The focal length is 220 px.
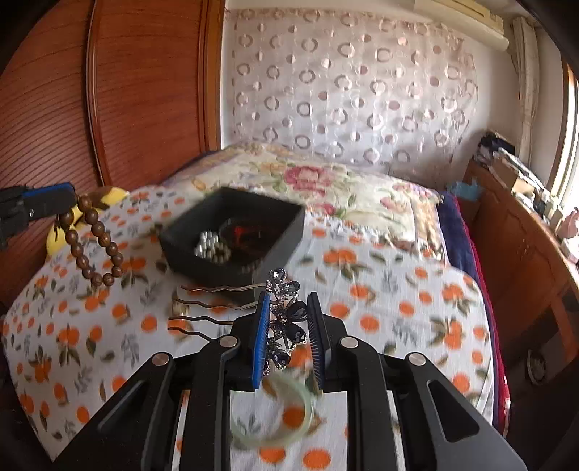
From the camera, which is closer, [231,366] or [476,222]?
[231,366]

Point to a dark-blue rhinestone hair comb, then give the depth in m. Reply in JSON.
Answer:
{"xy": [284, 326], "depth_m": 0.119}

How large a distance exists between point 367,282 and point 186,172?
3.232 ft

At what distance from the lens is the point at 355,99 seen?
5.085 feet

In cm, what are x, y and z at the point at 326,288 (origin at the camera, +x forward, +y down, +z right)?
(24.4, 4.9, 4.3)

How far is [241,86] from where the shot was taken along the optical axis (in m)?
1.75

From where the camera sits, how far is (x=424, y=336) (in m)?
0.19

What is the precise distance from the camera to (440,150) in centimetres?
149.1

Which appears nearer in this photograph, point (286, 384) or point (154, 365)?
point (154, 365)

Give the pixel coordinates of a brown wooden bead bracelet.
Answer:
(95, 244)

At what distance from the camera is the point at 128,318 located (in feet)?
0.62

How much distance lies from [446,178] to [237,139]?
2113mm

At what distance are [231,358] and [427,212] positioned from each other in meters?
1.16

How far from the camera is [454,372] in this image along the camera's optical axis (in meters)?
0.16

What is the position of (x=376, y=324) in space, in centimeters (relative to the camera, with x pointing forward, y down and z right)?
(21.0, 8.3, 9.2)

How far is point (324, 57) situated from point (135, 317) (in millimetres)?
2106

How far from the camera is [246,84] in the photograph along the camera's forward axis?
1.73 metres

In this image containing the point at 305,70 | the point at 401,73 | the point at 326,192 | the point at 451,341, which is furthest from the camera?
the point at 305,70

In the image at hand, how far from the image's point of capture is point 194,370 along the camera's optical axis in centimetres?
6.1
